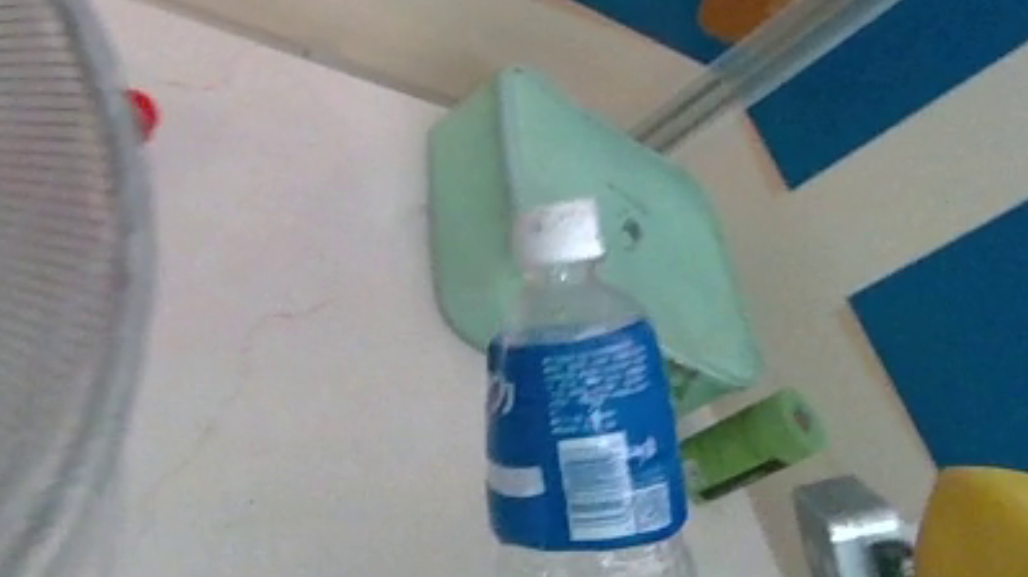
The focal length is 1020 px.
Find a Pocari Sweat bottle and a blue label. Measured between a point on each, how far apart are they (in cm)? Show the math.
Pocari Sweat bottle: pixel (586, 490), depth ≈ 31.7 cm
Blue label: pixel (580, 418), depth ≈ 31.9 cm
Offset in the image plane ≈ 2.2 cm
Depth offset = 31.9 - 31.7 = 0.2 cm
Distance = sqrt(offset in the image plane^2 + depth offset^2) = sqrt(2.2^2 + 0.2^2) = 2.2 cm
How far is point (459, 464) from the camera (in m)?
0.634
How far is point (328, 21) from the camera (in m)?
0.801
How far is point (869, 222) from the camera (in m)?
0.872
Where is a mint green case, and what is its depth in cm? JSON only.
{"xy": [519, 148], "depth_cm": 73.2}
